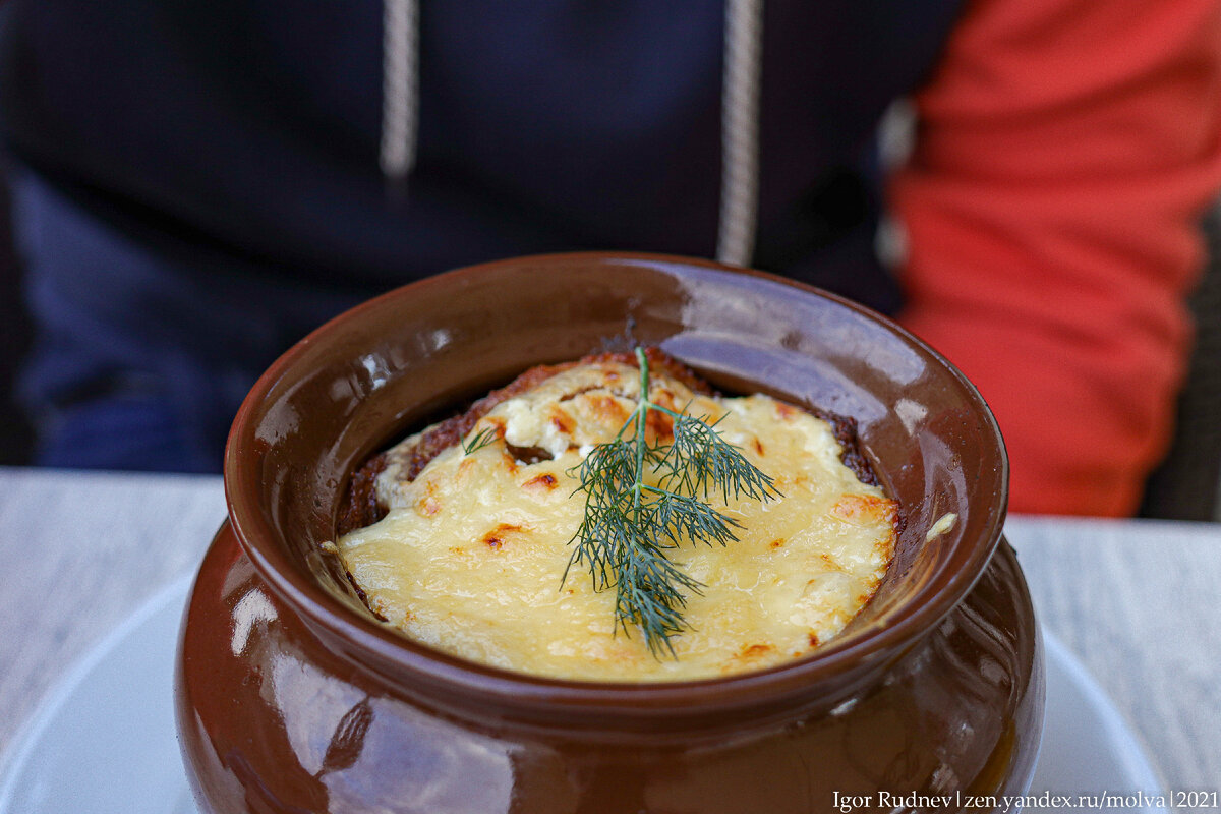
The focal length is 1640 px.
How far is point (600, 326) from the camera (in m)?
0.311
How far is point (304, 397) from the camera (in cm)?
28.1
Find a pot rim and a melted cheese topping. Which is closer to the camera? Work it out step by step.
Pot rim: pixel (560, 691), depth ≈ 21.9 cm
Melted cheese topping: pixel (529, 519), depth ≈ 27.1 cm
Compare the depths: 21.9 < 27.1
Answer: pot rim
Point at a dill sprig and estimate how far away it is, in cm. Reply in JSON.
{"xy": [657, 514], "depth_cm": 26.8}
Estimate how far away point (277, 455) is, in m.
0.269
